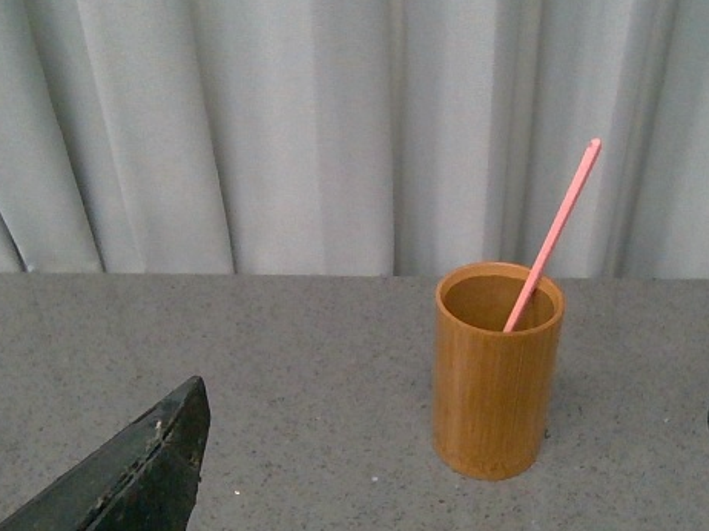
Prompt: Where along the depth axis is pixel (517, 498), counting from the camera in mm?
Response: ~408 mm.

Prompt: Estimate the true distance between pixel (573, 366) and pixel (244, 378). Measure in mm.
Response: ~282 mm.

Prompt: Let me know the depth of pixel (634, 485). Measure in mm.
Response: ~411 mm.

